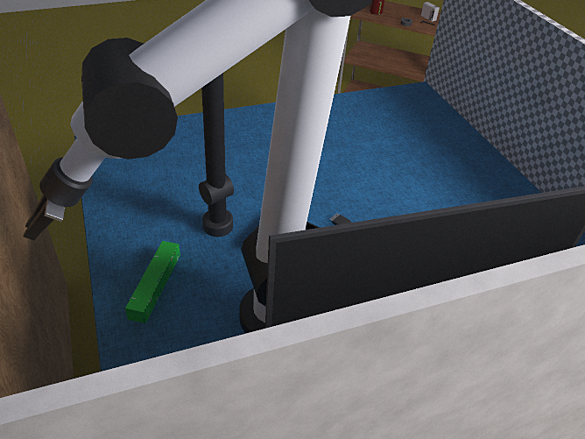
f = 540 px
The distance from the camera to the box at pixel [152, 282] is 114.8 cm.
Ranking pixel [256, 307] and pixel [297, 38] by depth, the farther comes out as pixel [256, 307].
Between pixel [275, 179] and pixel [319, 88], the nearer to the camera turns out to be pixel [319, 88].
The camera sees pixel [559, 282] at a depth of 50.1 cm.
Pixel [297, 38] and the box at pixel [152, 282] are 65.7 cm apart.
The distance from the camera to pixel [508, 88] comes out to 155.7 cm.
